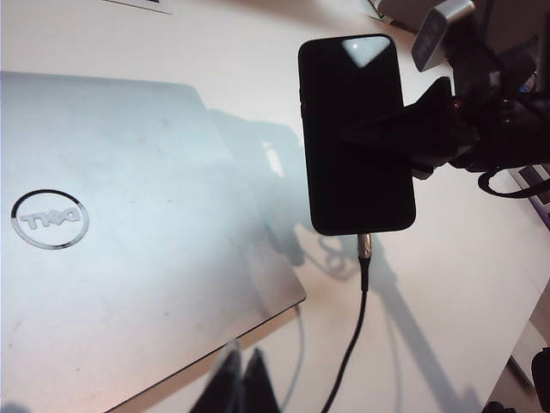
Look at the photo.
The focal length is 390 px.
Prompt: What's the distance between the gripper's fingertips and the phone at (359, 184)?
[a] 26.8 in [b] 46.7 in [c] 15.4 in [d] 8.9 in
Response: d

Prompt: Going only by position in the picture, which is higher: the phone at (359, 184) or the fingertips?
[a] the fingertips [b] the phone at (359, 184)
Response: b

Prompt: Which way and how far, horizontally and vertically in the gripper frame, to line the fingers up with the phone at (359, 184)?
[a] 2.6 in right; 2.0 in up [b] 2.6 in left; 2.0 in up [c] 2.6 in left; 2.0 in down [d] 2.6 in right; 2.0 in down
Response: d

